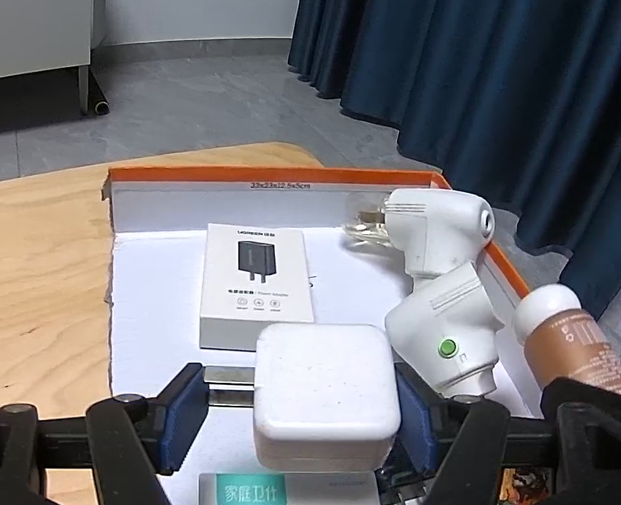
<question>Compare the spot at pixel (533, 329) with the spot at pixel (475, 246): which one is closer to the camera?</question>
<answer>The spot at pixel (533, 329)</answer>
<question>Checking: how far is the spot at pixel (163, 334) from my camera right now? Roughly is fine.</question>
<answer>10 inches</answer>
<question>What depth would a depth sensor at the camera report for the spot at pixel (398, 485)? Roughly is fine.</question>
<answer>8 inches</answer>
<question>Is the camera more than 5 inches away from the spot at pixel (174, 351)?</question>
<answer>Yes</answer>
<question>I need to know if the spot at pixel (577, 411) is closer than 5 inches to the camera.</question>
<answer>Yes</answer>
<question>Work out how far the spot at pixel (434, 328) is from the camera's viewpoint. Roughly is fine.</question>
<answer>9 inches</answer>
